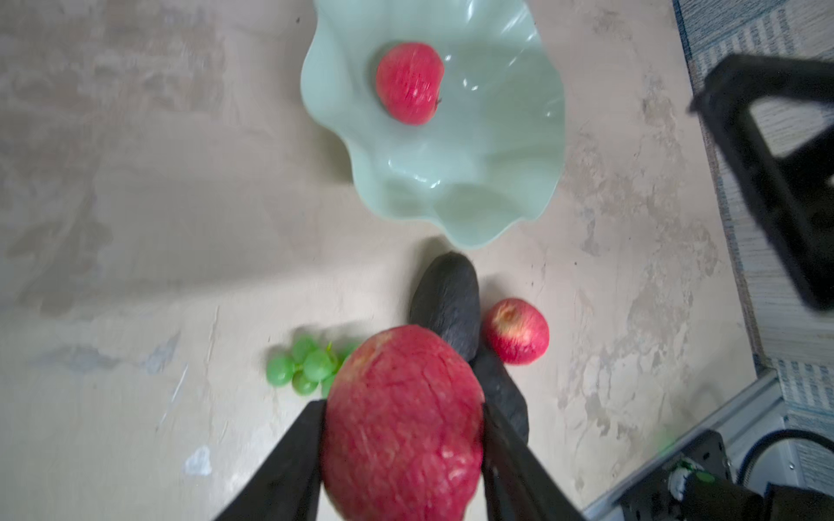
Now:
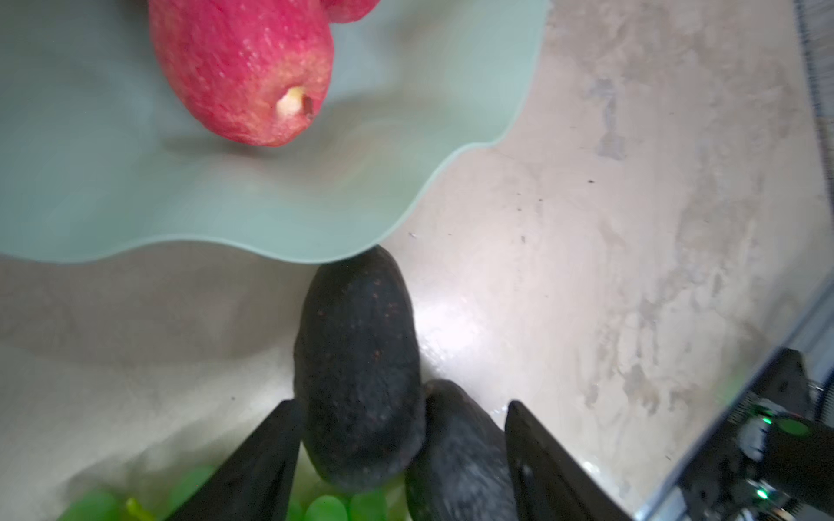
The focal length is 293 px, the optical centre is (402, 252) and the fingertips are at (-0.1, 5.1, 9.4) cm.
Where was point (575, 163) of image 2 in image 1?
[567, 250]
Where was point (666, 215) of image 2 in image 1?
[622, 300]
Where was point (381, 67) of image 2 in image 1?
[478, 173]
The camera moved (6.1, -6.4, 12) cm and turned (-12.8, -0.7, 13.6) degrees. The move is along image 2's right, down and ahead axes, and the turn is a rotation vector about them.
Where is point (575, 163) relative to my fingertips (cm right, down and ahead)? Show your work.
Same point in image 1: (567, 250)
Lens distortion: small, but non-square pixels can throw off triangulation
Estimated depth: about 20.2 cm
Right of the camera: about 12.0 cm
Down from the camera: about -5.7 cm
Offset = (right, down, depth) - fingertips = (12.0, -5.7, 20.2) - (-0.1, 5.1, 9.4) = (12.1, -10.8, 10.8) cm
Would closing now pinch that exact spot? no
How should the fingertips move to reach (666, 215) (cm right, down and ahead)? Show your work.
Same point in image 1: (622, 300)
Lens distortion: small
Without the rotation = (622, 300) rotated by (12.8, 0.7, -13.6) degrees = (627, 180)
Disparity in x = 627 - 666 = -39 px
Pixels from centre = 627 - 402 = 225 px
Depth = (focal length * move right - pixels from centre * move ahead) / disparity = (293 * 6.1 - 225 * 12) / (-39) = (1787.3 - 2700) / (-39) = -912.7 / (-39) = 23.4 cm
Right of the camera: about 21.3 cm
Down from the camera: about -2.7 cm
Offset = (right, down, depth) - fingertips = (21.3, -2.7, 23.4) - (-0.1, 5.1, 9.4) = (21.4, -7.8, 14.0) cm
Would closing now pinch that exact spot? no
